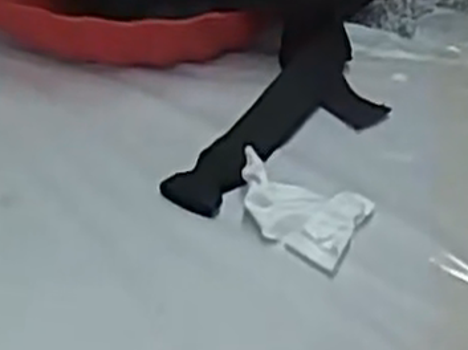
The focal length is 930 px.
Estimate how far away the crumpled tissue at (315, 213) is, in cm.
44.7
